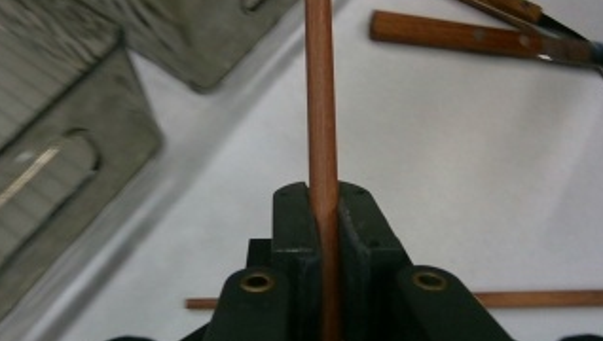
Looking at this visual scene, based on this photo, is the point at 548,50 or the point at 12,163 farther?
the point at 548,50

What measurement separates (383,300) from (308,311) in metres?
0.01

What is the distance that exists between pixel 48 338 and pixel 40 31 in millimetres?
144

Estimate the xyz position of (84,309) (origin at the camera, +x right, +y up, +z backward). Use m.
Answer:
(-0.095, -0.061, -0.172)

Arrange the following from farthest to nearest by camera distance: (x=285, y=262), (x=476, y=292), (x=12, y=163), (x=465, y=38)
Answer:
(x=465, y=38), (x=476, y=292), (x=12, y=163), (x=285, y=262)

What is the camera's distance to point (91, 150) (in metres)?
0.16

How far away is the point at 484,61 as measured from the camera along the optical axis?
0.825 feet

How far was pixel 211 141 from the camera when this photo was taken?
0.21 metres

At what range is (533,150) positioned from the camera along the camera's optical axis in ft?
0.74

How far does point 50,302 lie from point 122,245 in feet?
0.12

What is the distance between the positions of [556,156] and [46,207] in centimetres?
24.7

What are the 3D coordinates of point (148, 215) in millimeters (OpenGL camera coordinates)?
(-73, -21, -193)

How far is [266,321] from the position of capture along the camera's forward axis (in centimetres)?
6.0

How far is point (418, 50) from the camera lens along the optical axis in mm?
251

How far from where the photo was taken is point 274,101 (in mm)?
227

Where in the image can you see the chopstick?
(319, 103)

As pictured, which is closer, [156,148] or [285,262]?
[285,262]

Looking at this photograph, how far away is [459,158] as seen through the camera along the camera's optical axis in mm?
221
